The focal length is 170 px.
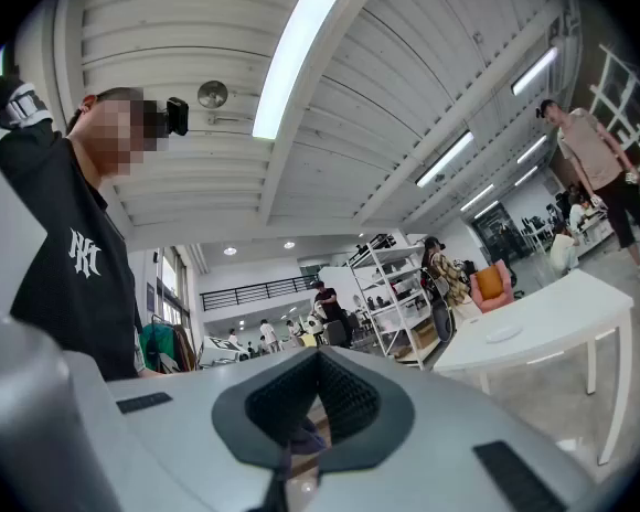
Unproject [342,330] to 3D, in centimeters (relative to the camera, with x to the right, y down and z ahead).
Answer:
(44.8, 145.8, 306.5)

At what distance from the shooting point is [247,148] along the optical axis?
5.105ft

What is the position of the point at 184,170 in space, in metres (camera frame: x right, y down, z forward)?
(-1.479, -0.963, 1.424)

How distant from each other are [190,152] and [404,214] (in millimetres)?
4855

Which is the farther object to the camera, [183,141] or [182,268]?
[182,268]

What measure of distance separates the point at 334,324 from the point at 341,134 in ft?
10.107

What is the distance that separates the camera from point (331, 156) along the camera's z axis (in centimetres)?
205.8

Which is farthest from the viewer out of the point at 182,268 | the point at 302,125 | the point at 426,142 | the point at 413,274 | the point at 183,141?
the point at 182,268

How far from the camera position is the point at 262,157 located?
1720mm

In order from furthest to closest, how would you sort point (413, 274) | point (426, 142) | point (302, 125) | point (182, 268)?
1. point (182, 268)
2. point (413, 274)
3. point (426, 142)
4. point (302, 125)

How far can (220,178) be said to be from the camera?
1.718 meters

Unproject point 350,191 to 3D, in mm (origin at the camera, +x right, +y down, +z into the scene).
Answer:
(539, -1150, 2846)

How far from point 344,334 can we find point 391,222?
3.164 m

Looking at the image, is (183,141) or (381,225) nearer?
(183,141)

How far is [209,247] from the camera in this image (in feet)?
18.999

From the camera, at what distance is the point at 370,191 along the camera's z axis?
9.887ft

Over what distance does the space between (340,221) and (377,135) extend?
1.798 metres

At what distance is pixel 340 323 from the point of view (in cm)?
311.0

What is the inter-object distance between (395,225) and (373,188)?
6.168ft

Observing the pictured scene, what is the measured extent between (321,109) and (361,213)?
2.266 meters

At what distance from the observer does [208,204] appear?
1.966m

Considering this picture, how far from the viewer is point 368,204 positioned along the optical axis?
3263 mm
